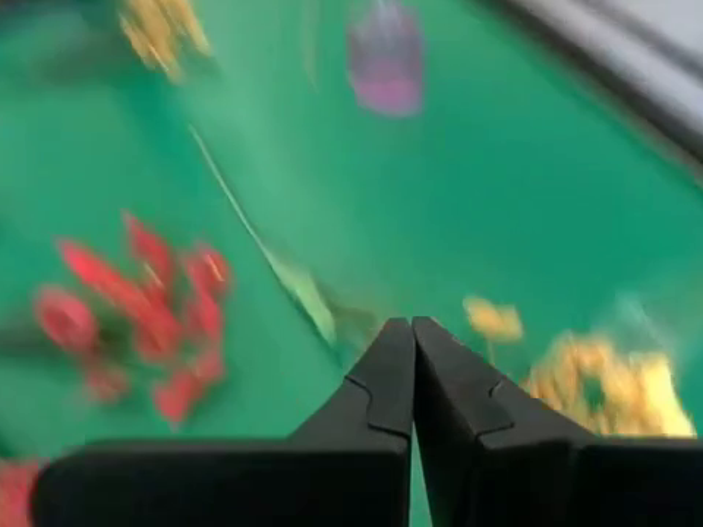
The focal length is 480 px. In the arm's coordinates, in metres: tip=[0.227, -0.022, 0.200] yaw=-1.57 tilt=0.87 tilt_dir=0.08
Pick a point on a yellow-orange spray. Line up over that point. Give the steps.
Yellow-orange spray: pixel (615, 384)
Where the gripper would land: (415, 453)
Offset right in the image ≈ 0.126 m
Offset up in the image ≈ 0.038 m
Image right, in the arm's axes = (cos(yaw), sin(yaw)) = (cos(-1.57), sin(-1.57)) = (0.001, -1.000)
Image up, in the arm's axes = (-sin(yaw), cos(yaw)) = (1.000, 0.001)
Move = offset right × image right + offset up × image up = 0.126 × (0.001, -1.000) + 0.038 × (1.000, 0.001) = (0.038, -0.126) m
Goal = tip + move = (0.227, -0.022) + (0.038, -0.126) = (0.265, -0.148) m
Length of the move = √(0.038² + (-0.126)²) = 0.132 m
Already lined up (within 0.02 m)? 0.132 ≥ 0.02, so no
